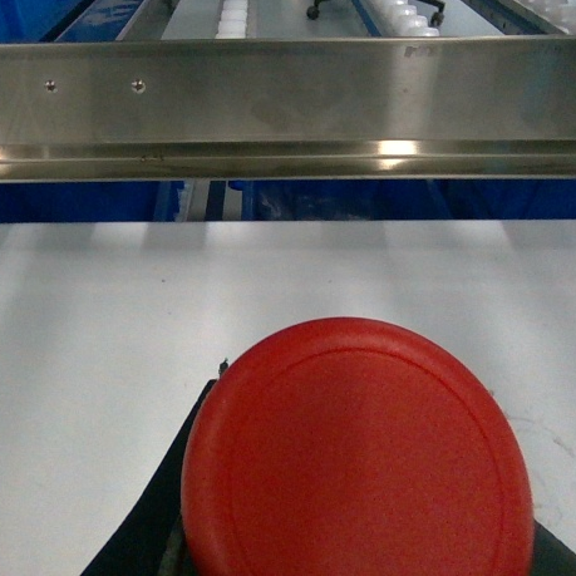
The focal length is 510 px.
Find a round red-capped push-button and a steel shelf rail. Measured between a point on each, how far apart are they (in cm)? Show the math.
Round red-capped push-button: pixel (349, 451), depth ≈ 6.3 cm
Steel shelf rail: pixel (513, 106), depth ≈ 32.5 cm
Offset in the image plane ≈ 20.6 cm
Depth offset = 32.5 - 6.3 = 26.2 cm
Straight-line distance = √(offset in the image plane² + depth offset²) = √(20.6² + 26.2²) = 33.3 cm
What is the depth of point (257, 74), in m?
0.310
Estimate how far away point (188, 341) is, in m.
0.378
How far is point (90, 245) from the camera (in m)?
0.444
